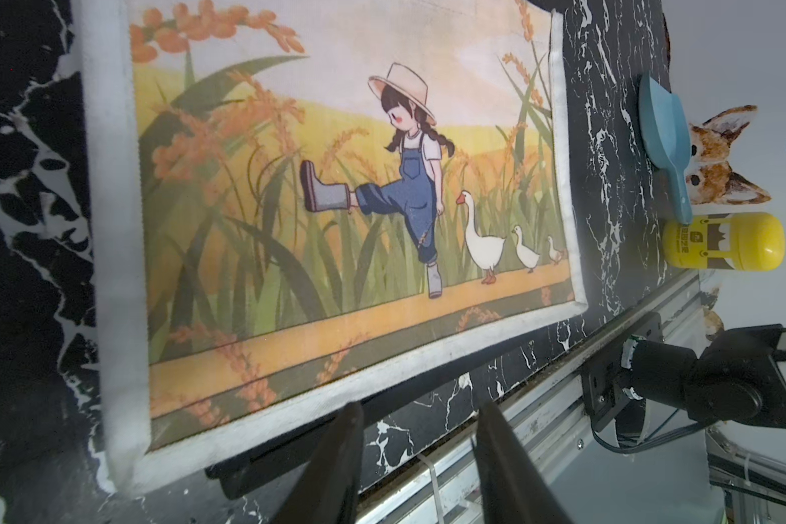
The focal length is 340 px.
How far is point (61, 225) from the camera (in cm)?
13.7
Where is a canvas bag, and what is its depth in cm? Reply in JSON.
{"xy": [268, 313], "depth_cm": 15.8}
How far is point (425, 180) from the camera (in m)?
0.22
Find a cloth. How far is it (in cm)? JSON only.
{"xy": [408, 198], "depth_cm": 21.2}
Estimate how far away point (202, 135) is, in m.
0.14
